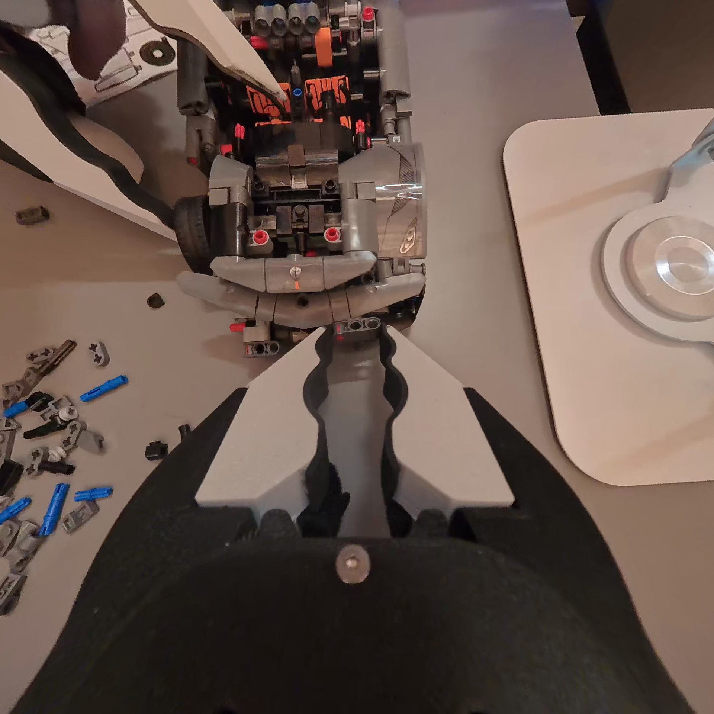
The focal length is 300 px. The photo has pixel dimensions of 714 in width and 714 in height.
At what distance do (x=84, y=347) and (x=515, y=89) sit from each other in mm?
327

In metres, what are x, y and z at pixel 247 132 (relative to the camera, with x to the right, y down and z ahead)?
(-0.056, -0.115, 0.153)

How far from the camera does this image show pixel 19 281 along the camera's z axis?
7.30 inches

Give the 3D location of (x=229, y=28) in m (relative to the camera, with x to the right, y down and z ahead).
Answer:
(-0.051, -0.132, 0.120)

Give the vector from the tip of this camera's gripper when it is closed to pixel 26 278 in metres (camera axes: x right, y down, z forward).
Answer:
(-0.205, -0.034, 0.033)

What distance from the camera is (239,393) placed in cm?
9.2

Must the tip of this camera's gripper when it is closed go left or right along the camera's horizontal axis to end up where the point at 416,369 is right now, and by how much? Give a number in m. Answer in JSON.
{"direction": "right", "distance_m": 0.020}

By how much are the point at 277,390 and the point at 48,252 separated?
210 millimetres

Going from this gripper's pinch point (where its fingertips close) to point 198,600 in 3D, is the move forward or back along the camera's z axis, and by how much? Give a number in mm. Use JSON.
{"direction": "back", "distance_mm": 107}

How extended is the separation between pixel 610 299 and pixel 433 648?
20.3cm

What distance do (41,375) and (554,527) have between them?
247 millimetres

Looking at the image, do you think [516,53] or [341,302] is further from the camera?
[516,53]

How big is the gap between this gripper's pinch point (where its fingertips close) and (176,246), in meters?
0.13

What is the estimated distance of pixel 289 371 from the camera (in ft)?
0.33

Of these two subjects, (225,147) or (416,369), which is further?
(225,147)

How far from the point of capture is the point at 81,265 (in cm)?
18.7

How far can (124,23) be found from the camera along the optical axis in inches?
6.15

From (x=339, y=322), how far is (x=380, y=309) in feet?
0.09

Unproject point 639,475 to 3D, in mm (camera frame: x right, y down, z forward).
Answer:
(145, 61, 154)

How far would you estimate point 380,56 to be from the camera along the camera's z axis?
0.15 meters

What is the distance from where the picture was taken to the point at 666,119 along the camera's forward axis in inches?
7.74

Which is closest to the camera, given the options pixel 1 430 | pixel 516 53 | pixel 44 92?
pixel 44 92

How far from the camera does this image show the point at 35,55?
13.6 centimetres

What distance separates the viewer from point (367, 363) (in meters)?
0.17

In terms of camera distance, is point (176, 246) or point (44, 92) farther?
point (176, 246)

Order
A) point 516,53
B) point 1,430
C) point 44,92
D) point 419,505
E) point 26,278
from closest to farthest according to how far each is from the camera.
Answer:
point 419,505 → point 44,92 → point 1,430 → point 26,278 → point 516,53

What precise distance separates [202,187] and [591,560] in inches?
9.91
